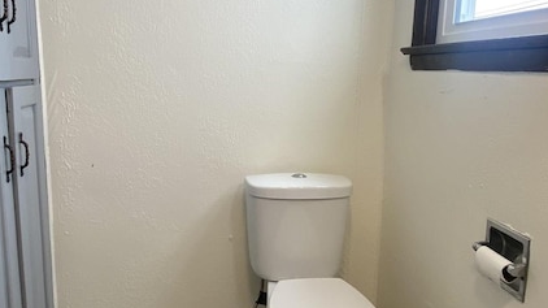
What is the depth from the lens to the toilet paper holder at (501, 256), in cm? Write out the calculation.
Edges: (487, 220), (522, 301)
True span across the view ≈ 20.3 cm
Span in the image = √((522 − 487)² + (301 − 220)²) = 88 px
Focal length ≈ 460 px
Depth = focal length × true span ÷ span in the image = 460 × 20.3 ÷ 88 = 106.1 cm
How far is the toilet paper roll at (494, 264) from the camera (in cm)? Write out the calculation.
Edges: (473, 257), (510, 282)
True span across the view ≈ 10.2 cm
Span in the image = √((510 − 473)² + (282 − 257)²) = 45 px
Depth = focal length × true span ÷ span in the image = 460 × 10.2 ÷ 45 = 104.3 cm
